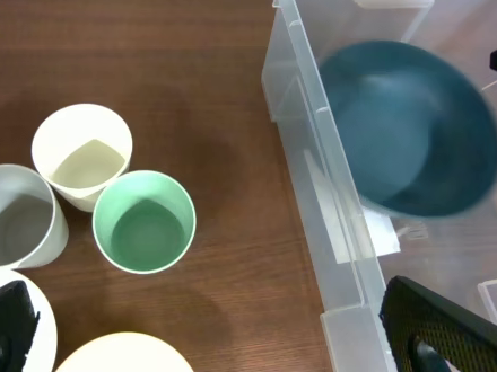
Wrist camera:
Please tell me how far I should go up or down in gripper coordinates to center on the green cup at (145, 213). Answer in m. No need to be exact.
Down 0.12 m

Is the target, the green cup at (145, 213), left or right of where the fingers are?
Left

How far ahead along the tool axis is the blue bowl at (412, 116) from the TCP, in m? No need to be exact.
Roughly 0.30 m

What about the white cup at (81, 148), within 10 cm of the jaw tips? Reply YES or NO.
NO

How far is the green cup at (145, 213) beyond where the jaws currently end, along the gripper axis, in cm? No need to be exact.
Roughly 23 cm

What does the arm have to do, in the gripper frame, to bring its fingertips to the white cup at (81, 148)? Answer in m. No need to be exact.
Left 0.12 m, down 0.06 m, forward 0.25 m

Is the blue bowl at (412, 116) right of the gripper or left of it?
Right

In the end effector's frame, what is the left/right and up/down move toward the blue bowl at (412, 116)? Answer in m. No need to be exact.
Right 0.21 m, down 0.05 m

